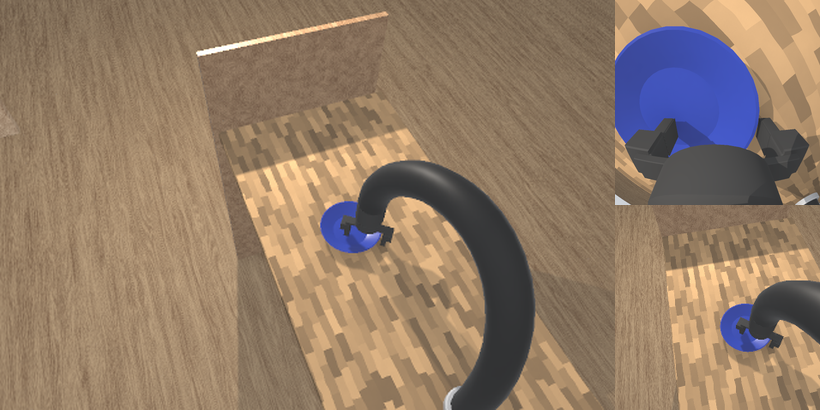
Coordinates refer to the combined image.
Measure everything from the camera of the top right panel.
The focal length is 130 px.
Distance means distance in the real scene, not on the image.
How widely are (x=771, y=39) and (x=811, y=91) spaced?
78mm

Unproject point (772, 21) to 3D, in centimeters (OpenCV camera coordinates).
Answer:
(5.2, -7.7, 9.4)

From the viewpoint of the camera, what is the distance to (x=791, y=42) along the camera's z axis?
10.1cm

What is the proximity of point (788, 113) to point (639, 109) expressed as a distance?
0.171 m

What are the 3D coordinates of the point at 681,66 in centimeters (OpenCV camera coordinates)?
(-3.2, -3.2, 10.6)

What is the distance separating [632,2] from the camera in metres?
0.081

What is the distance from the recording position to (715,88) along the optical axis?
11.3 cm

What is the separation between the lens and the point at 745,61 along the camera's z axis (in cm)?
10.9

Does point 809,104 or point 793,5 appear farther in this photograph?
point 809,104

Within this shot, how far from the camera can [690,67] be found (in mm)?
106

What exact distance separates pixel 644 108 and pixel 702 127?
0.069 m

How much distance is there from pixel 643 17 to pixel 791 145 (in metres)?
0.170

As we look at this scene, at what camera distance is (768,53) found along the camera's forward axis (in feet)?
0.348

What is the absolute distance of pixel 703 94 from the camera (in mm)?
117

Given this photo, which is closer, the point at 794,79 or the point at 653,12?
the point at 653,12

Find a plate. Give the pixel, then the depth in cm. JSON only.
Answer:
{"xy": [683, 88], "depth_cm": 11.5}

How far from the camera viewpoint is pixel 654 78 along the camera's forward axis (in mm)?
110

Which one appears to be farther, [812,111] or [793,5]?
[812,111]
